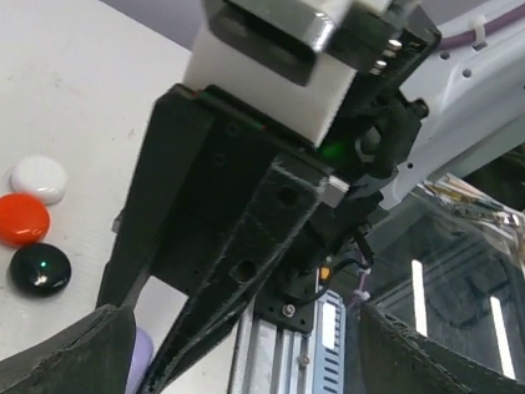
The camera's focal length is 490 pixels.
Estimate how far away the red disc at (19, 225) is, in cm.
43.3
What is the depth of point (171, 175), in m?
0.183
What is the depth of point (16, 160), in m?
0.463
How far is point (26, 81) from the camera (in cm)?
51.6
